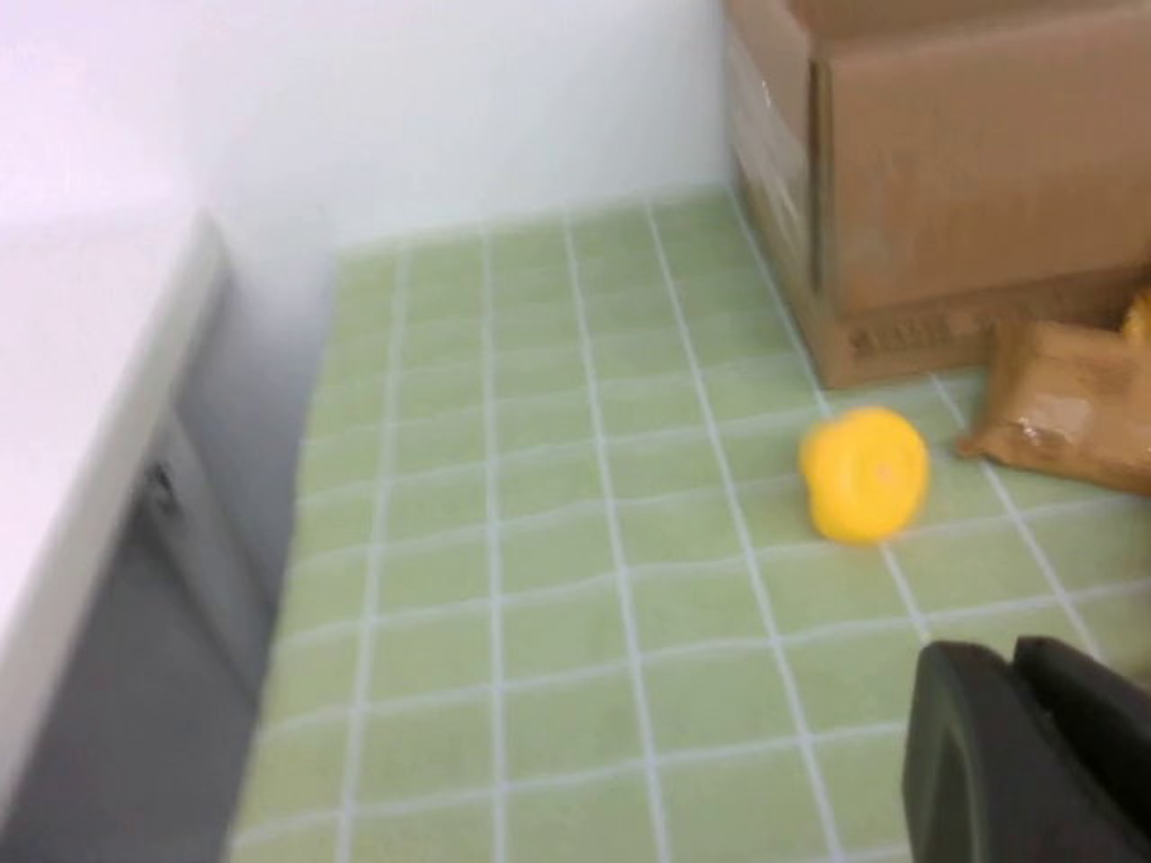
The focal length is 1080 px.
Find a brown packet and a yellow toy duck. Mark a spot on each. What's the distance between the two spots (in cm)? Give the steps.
Brown packet: pixel (1079, 398), depth ≈ 38.5 cm
Yellow toy duck: pixel (864, 471), depth ≈ 37.1 cm
Difference in the image plane ≈ 8.3 cm
Depth difference = 38.5 - 37.1 = 1.4 cm
Distance = √(difference in the image plane² + depth difference²) = √(8.3² + 1.4²) = 8.4 cm
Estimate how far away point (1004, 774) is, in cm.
8.3
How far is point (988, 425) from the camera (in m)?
0.400
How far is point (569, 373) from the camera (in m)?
0.486
